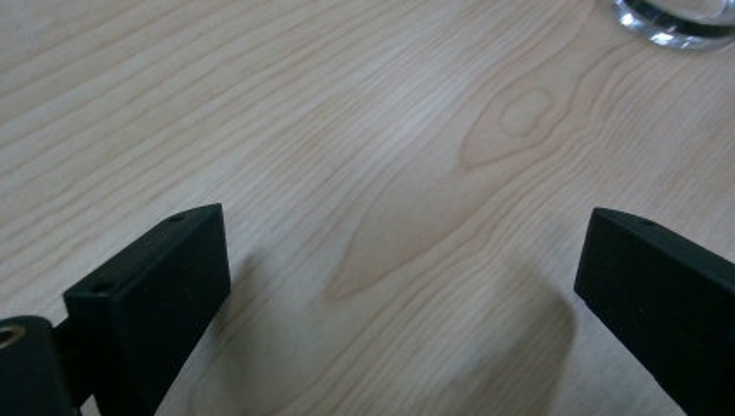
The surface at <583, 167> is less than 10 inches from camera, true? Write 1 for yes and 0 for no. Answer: 1
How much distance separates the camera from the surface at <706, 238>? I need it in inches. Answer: 4.3 inches
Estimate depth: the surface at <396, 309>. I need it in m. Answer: 0.099 metres
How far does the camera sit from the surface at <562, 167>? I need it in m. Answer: 0.118 metres
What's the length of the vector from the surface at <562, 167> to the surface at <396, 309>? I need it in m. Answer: 0.070 metres
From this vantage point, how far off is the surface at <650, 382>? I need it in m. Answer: 0.093 metres
